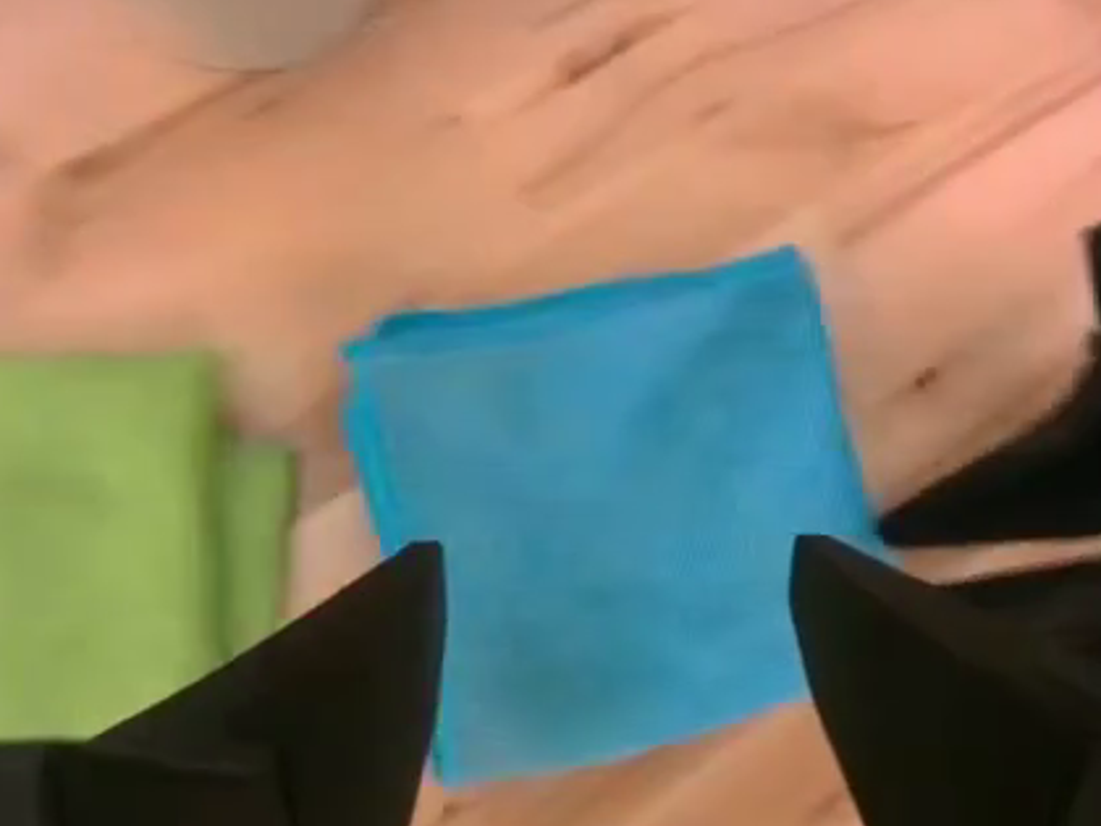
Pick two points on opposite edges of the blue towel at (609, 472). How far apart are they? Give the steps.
Real span ≈ 13.9 cm
Endpoints: (564, 294), (677, 739)
Apparent span = √((677 − 564)² + (739 − 294)²) = 459 px
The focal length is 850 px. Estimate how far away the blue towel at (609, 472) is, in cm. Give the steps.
Depth = focal length × real span ÷ apparent span = 850 × 13.9 ÷ 459 = 25.7 cm
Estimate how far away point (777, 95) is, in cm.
30.0
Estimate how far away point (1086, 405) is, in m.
0.221
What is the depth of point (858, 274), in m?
0.295
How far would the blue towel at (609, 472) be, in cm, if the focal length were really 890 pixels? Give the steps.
Depth = focal length × real span ÷ apparent span = 890 × 13.9 ÷ 459 = 27.0 cm
